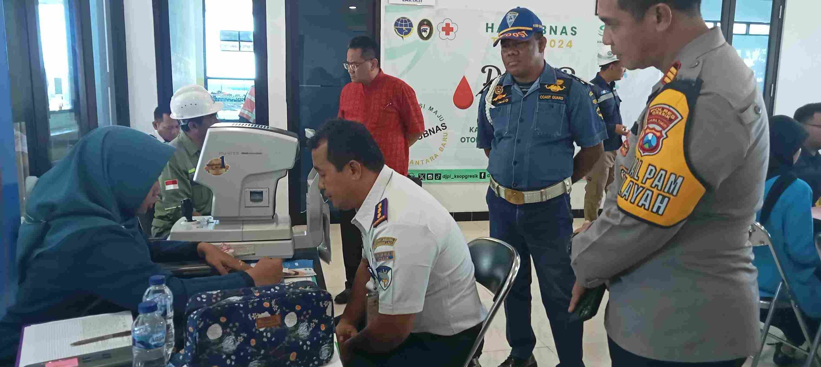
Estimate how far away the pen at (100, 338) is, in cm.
104.8
